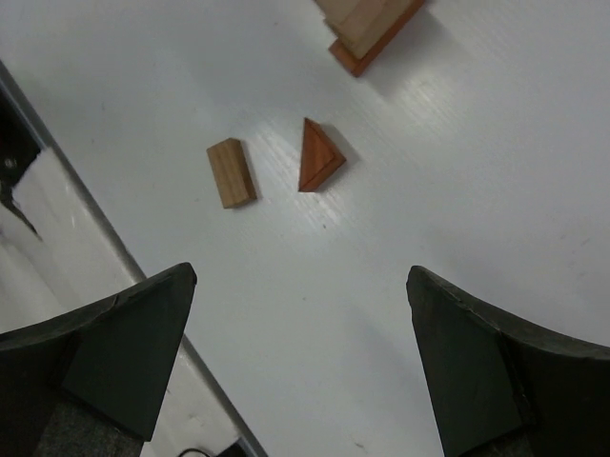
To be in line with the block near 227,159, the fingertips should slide 0.074 metres to the left.
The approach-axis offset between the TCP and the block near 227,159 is 0.184 metres.
